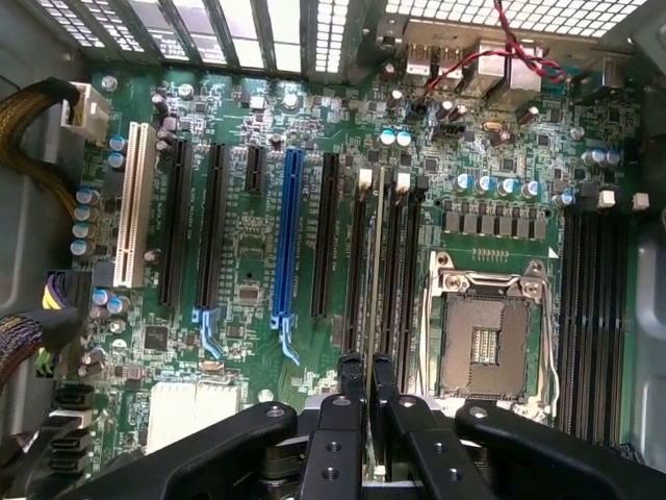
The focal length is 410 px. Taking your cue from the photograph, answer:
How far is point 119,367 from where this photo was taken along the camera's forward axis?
21.9 centimetres

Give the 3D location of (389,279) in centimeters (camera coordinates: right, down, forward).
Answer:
(3.2, 1.4, 22.7)

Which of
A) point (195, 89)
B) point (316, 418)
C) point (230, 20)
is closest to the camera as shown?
point (316, 418)

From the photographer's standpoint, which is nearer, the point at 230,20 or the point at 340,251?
the point at 230,20

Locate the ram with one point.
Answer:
[375,260]

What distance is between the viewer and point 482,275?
0.761 ft

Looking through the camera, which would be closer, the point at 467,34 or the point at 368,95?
the point at 467,34

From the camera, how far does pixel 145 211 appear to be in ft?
0.714

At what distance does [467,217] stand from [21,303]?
23.1 centimetres

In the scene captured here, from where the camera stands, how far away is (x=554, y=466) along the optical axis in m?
0.084

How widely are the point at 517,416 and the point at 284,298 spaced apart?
137 mm

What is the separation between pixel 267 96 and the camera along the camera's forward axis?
23.1 cm

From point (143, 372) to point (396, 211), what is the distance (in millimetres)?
164

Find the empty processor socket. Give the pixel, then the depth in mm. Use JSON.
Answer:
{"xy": [487, 333], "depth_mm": 232}

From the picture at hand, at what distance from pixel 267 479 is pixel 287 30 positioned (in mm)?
182

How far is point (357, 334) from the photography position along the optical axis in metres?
0.226

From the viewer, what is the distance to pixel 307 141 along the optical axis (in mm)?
232

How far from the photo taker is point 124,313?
22.1cm

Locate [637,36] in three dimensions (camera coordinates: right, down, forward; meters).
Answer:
(0.147, -0.105, 0.196)
